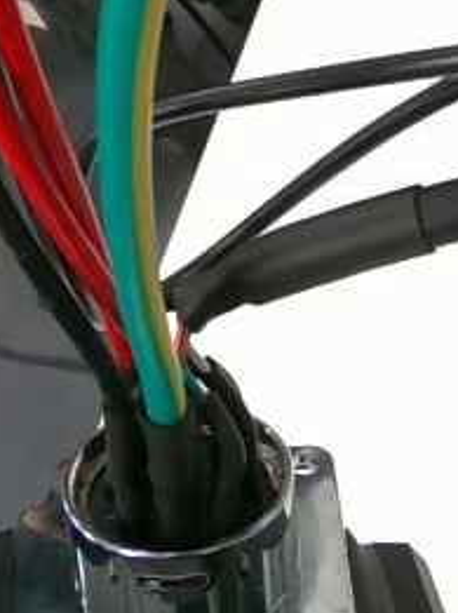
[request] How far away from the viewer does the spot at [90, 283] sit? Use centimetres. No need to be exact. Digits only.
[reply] 8
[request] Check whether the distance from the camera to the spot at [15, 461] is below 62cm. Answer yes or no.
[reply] no
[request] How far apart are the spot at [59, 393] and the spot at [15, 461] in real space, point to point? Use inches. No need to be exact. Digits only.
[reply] 4
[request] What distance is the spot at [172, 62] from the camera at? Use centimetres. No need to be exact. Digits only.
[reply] 140
